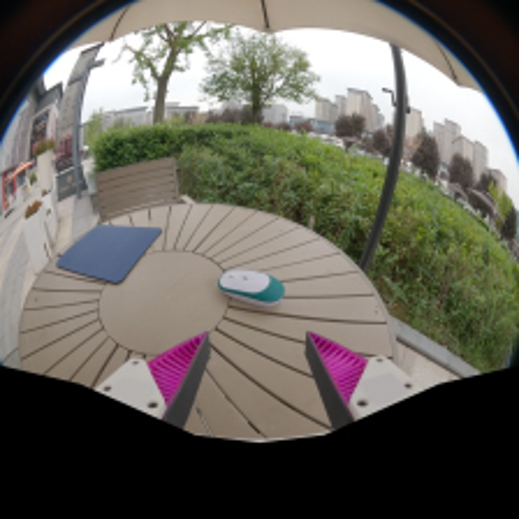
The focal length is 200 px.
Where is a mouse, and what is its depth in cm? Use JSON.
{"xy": [260, 288], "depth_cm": 29.3}
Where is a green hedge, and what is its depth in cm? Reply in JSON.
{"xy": [420, 272], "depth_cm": 116.4}
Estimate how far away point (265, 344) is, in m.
0.248
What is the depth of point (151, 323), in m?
0.249
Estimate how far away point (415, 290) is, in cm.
119.0
